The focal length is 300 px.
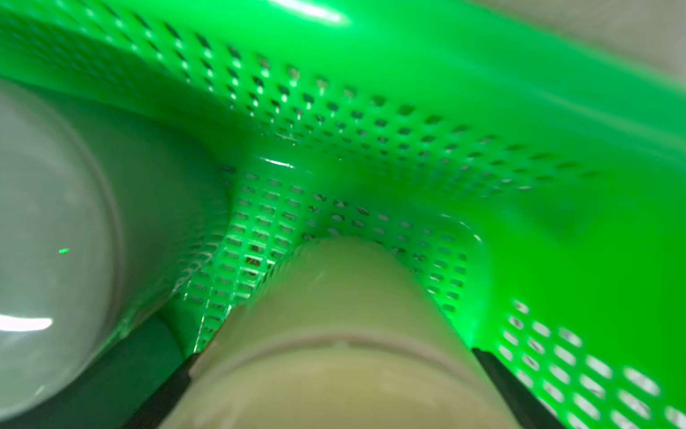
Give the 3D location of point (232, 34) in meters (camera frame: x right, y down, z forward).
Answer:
(-0.024, -0.037, 0.064)

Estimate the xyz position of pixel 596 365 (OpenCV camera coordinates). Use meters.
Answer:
(0.092, 0.051, 0.113)

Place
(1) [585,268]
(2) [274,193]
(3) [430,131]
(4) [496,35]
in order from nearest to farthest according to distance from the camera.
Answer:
(4) [496,35], (3) [430,131], (1) [585,268], (2) [274,193]

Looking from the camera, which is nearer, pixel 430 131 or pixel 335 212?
pixel 430 131

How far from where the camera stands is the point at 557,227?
0.118 meters

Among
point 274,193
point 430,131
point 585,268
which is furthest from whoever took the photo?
point 274,193

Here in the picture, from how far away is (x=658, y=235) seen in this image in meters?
0.088

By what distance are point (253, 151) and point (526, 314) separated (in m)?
0.148

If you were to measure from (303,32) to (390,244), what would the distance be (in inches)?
4.55

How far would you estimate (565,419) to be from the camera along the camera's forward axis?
0.121 meters

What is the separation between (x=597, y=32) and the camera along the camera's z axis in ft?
0.212

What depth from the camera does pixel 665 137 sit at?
0.213 feet

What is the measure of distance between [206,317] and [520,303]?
158 millimetres

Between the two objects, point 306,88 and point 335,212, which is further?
point 335,212

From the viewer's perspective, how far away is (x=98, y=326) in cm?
7.1

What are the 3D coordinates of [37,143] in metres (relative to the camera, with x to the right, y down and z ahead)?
(-0.065, -0.014, 0.063)

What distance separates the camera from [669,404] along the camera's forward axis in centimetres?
9.4

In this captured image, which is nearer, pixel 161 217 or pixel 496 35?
pixel 496 35

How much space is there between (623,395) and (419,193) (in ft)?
0.321

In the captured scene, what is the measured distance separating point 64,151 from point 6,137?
0.038ft

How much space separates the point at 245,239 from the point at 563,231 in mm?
141

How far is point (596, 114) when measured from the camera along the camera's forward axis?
63mm

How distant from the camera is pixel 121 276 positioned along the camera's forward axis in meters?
0.072
